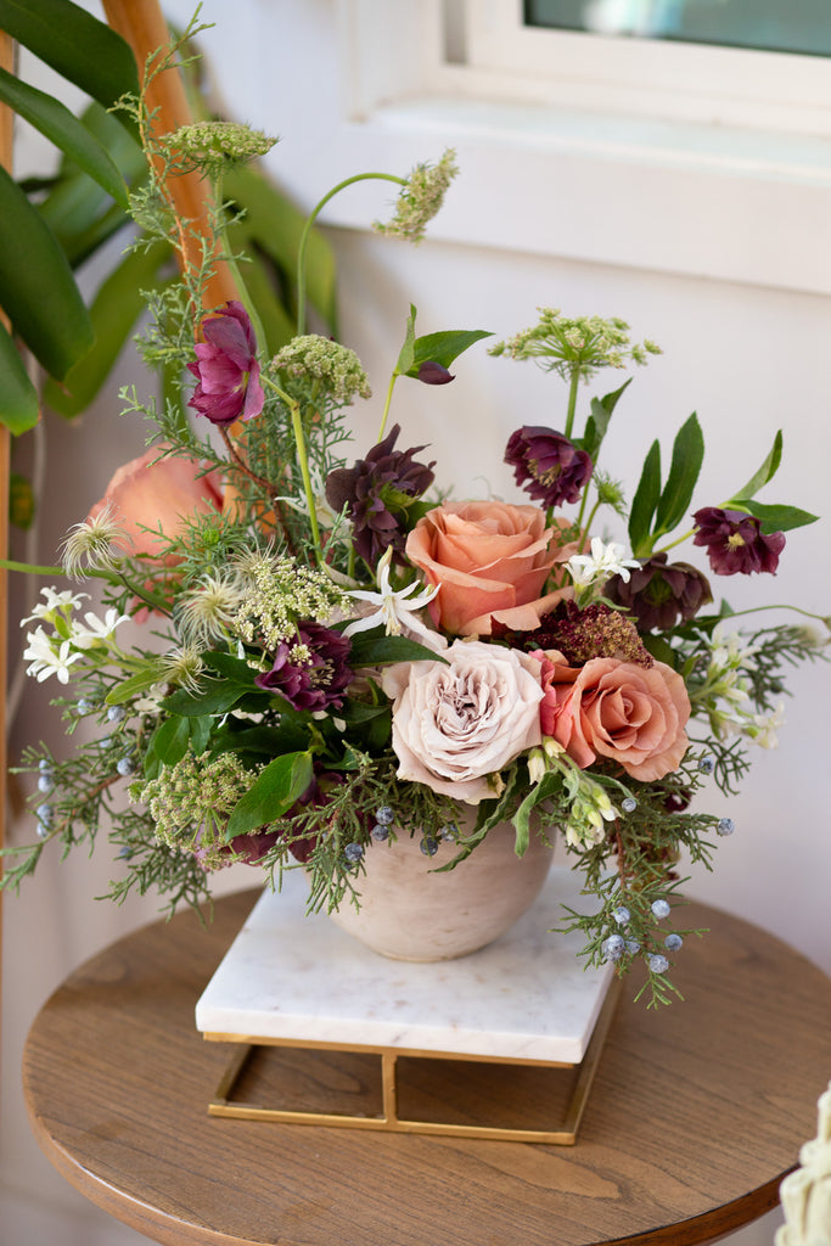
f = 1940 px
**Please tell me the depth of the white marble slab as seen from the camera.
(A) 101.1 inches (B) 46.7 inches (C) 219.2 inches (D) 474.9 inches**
(B) 46.7 inches

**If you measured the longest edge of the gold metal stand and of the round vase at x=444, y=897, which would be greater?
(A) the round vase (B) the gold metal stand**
(B) the gold metal stand

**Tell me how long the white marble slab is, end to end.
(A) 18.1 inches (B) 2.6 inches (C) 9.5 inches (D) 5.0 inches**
(C) 9.5 inches

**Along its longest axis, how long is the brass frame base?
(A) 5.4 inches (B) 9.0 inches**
(B) 9.0 inches

